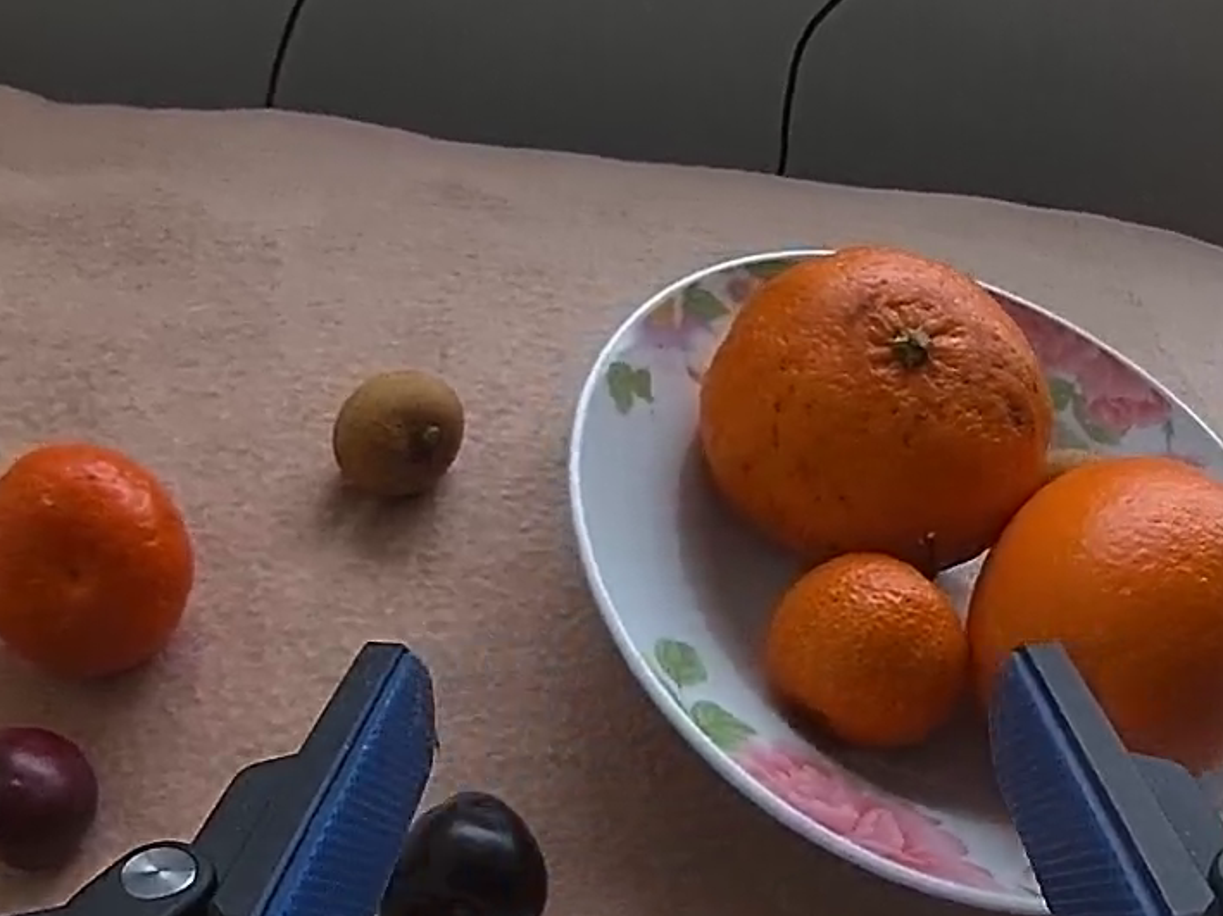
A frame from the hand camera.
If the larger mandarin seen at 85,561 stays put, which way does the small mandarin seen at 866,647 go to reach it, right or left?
left
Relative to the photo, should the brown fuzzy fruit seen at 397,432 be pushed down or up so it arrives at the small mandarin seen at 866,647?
down
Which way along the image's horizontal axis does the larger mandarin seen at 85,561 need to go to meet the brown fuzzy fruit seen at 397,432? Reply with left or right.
right
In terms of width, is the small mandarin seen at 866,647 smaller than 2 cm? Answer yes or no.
no
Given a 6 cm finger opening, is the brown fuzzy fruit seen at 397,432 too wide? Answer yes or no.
no
